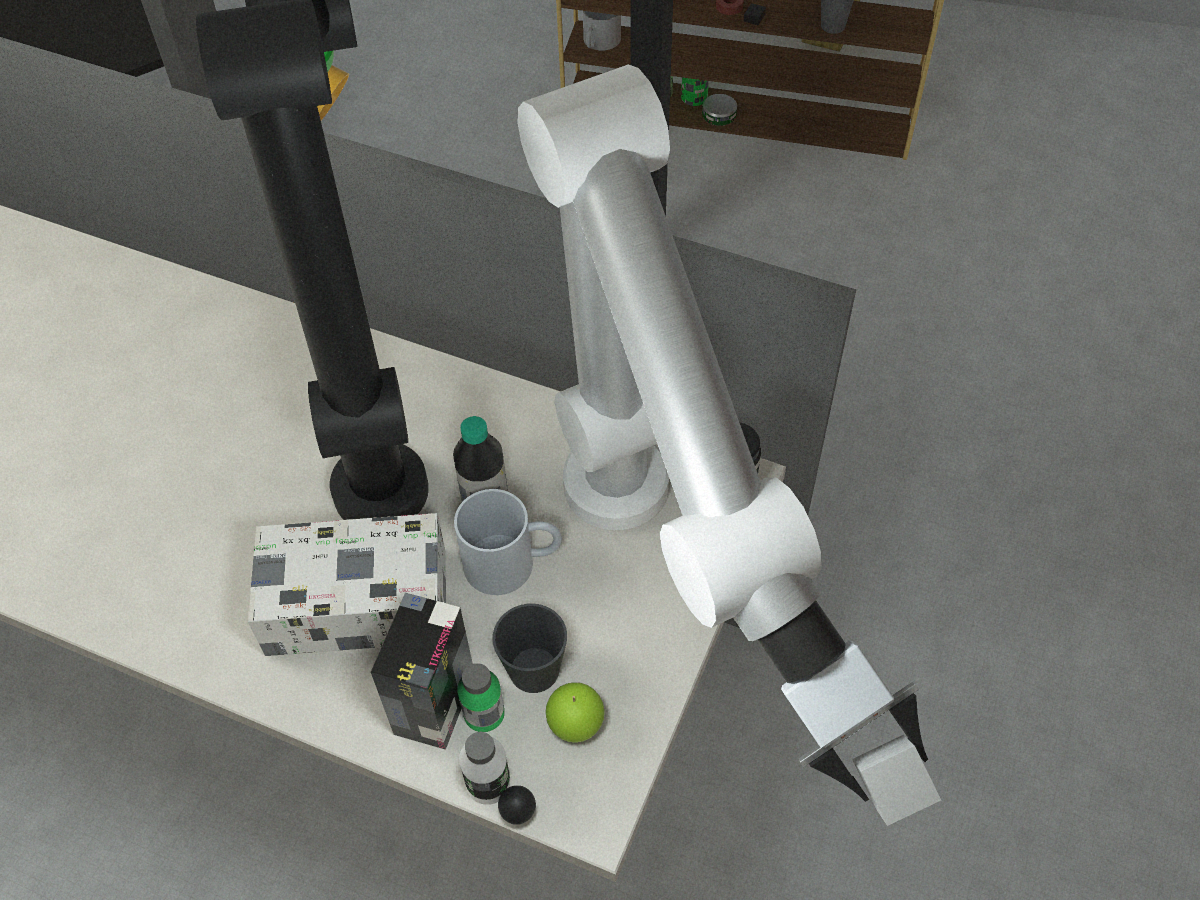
Give me the depth of the mug at [495, 529]. In m, please.
=> 1.57 metres.
What's nearer the camera in this picture, the cube at [896, 779] or the box at [422, 670]?
=> The cube.
Assess if the point at [290, 177] is at a larger distance from the camera than the point at [99, 652]. (yes/no)
=> No.
0.96 metres: is the point at [961, 765] farther than that from the camera? (yes/no)
=> Yes.
In this picture, how far from the camera is the point at [778, 57]? In m, please.
=> 3.13 metres.
What's nearer the camera in this picture, the point at [259, 376] or the point at [887, 679]?
=> The point at [259, 376].
At what distance from the camera does the point at [527, 545] appear? In m, please.
=> 1.50 metres.
Compute the norm of the vector from the box at [422, 670] to the mug at [495, 529]. In m, please.
=> 0.29 metres.
